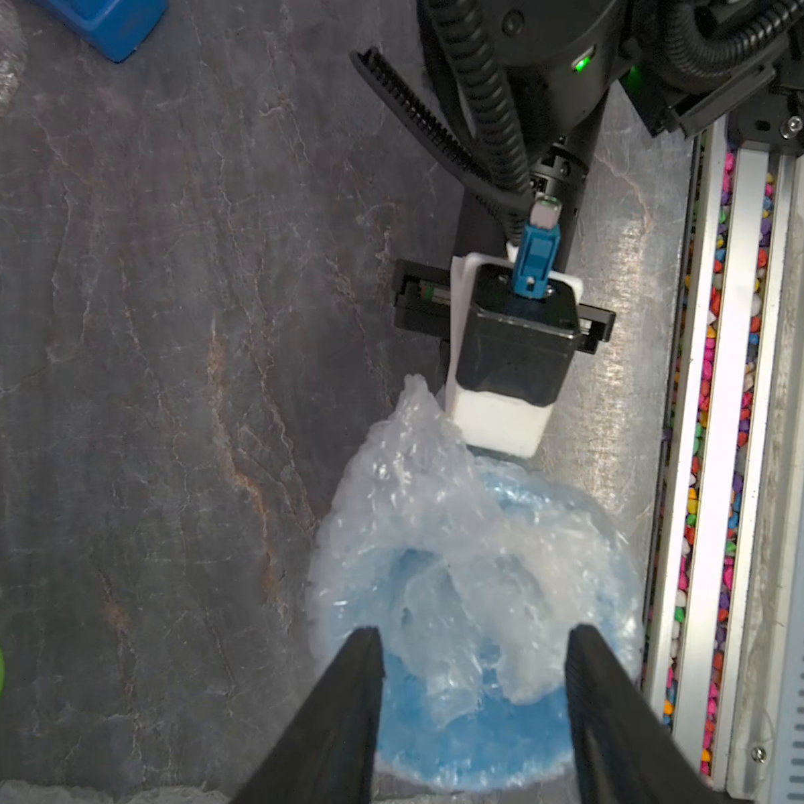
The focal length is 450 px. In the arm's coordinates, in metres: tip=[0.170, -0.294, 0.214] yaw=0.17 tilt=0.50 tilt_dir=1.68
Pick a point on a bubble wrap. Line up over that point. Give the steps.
Bubble wrap: pixel (426, 509)
Where the gripper would land: (454, 490)
Gap right in the picture ≈ -0.009 m
Gap up in the picture ≈ 0.023 m, after correcting for the viewing angle (in raw pixels, the point is below the landing spot)
Picture right, in the arm's axes = (cos(yaw), sin(yaw)) = (cos(0.17), sin(0.17)) = (0.986, 0.169)
Picture up, in the arm's axes = (-sin(yaw), cos(yaw)) = (-0.169, 0.986)
Move = gap right × picture right + gap up × picture up = -0.009 × (0.986, 0.169) + 0.023 × (-0.169, 0.986) = (-0.013, 0.021) m
New position = tip + move = (0.170, -0.294) + (-0.013, 0.021) = (0.157, -0.273) m
Distance to move = √((-0.013)² + 0.021²) = 0.025 m
Lined up already (within 0.02 m)? 0.025 ≥ 0.02, so no
